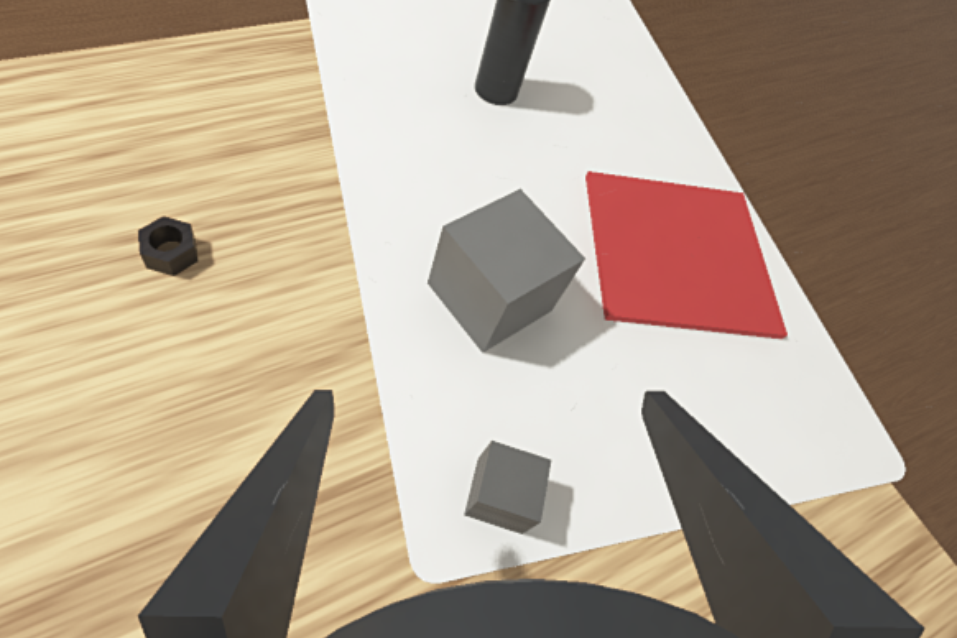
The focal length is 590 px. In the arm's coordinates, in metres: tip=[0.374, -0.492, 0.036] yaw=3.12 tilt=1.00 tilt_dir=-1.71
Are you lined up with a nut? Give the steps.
Nut: pixel (163, 235)
Where the gripper would land, going straight down: (423, 501)
Offset right in the image ≈ -0.142 m
Offset up in the image ≈ 0.128 m
Image right, in the arm's axes = (cos(yaw), sin(yaw)) = (cos(3.12), sin(3.12)) = (-1.000, 0.022)
Image up, in the arm's axes = (-sin(yaw), cos(yaw)) = (-0.022, -1.000)
Move = offset right × image right + offset up × image up = -0.142 × (-1.000, 0.022) + 0.128 × (-0.022, -1.000) = (0.139, -0.131) m
Goal = tip + move = (0.374, -0.492) + (0.139, -0.131) = (0.513, -0.623) m
Length of the move = √(0.139² + (-0.131)²) = 0.191 m
Lined up (within 0.02 m)? 0.191 ≥ 0.02, so no
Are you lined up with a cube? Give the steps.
Cube: pixel (508, 487)
Where the gripper would land, going straight down: (423, 501)
Offset right in the image ≈ 0.032 m
Offset up in the image ≈ 0.002 m
Image right, in the arm's axes = (cos(yaw), sin(yaw)) = (cos(3.12), sin(3.12)) = (-1.000, 0.022)
Image up, in the arm's axes = (-sin(yaw), cos(yaw)) = (-0.022, -1.000)
Move = offset right × image right + offset up × image up = 0.032 × (-1.000, 0.022) + 0.002 × (-0.022, -1.000) = (-0.032, -0.001) m
Goal = tip + move = (0.374, -0.492) + (-0.032, -0.001) = (0.342, -0.493) m
Length of the move = √((-0.032)² + (-0.001)²) = 0.032 m
Lined up (within 0.02 m)? 0.032 ≥ 0.02, so no
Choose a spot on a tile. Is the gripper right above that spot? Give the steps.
Tile: pixel (679, 257)
Where the gripper would land, going straight down: (423, 501)
Offset right in the image ≈ 0.153 m
Offset up in the image ≈ 0.153 m
Image right, in the arm's axes = (cos(yaw), sin(yaw)) = (cos(3.12), sin(3.12)) = (-1.000, 0.022)
Image up, in the arm's axes = (-sin(yaw), cos(yaw)) = (-0.022, -1.000)
Move = offset right × image right + offset up × image up = 0.153 × (-1.000, 0.022) + 0.153 × (-0.022, -1.000) = (-0.156, -0.150) m
Goal = tip + move = (0.374, -0.492) + (-0.156, -0.150) = (0.218, -0.642) m
Length of the move = √((-0.156)² + (-0.150)²) = 0.216 m
Lined up (within 0.02 m)? 0.216 ≥ 0.02, so no
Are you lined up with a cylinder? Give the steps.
Cylinder: pixel (512, 36)
Where the gripper would land, going straight down: (423, 501)
Offset right in the image ≈ 0.040 m
Offset up in the image ≈ 0.272 m
Image right, in the arm's axes = (cos(yaw), sin(yaw)) = (cos(3.12), sin(3.12)) = (-1.000, 0.022)
Image up, in the arm's axes = (-sin(yaw), cos(yaw)) = (-0.022, -1.000)
Move = offset right × image right + offset up × image up = 0.040 × (-1.000, 0.022) + 0.272 × (-0.022, -1.000) = (-0.046, -0.271) m
Goal = tip + move = (0.374, -0.492) + (-0.046, -0.271) = (0.328, -0.763) m
Length of the move = √((-0.046)² + (-0.271)²) = 0.275 m
Lined up (within 0.02 m)? 0.275 ≥ 0.02, so no
